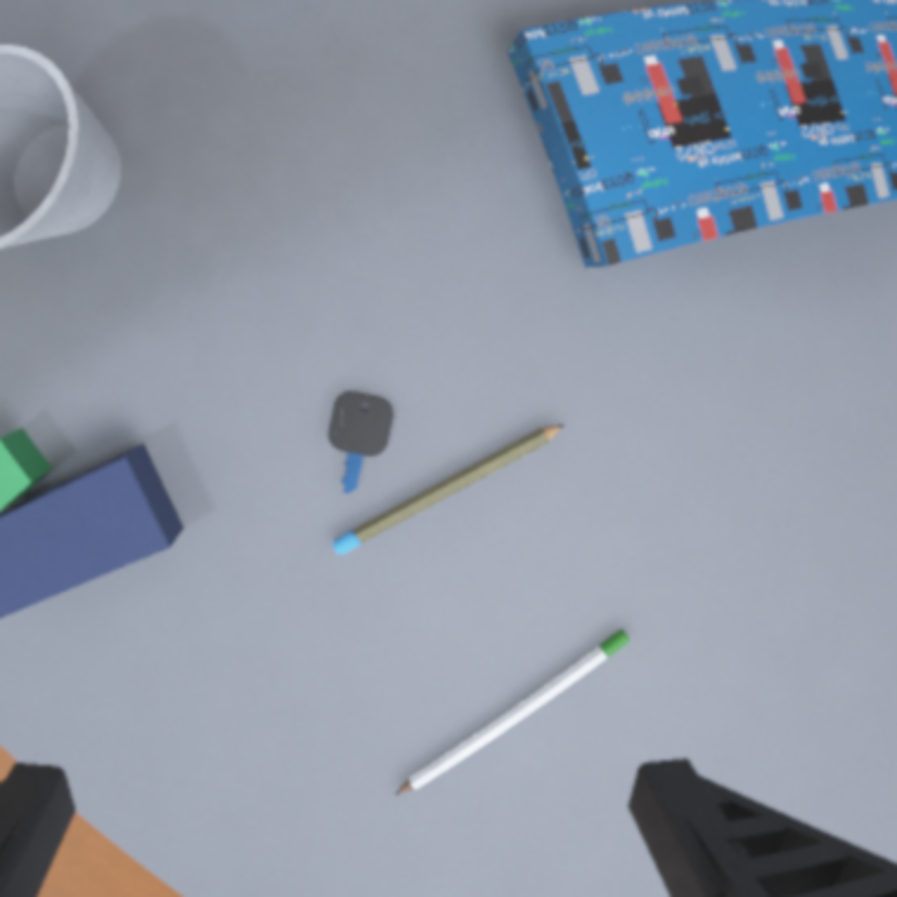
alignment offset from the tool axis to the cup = Left: 0.147m, up: 0.135m
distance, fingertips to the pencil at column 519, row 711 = 0.269m
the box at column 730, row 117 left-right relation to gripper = Right
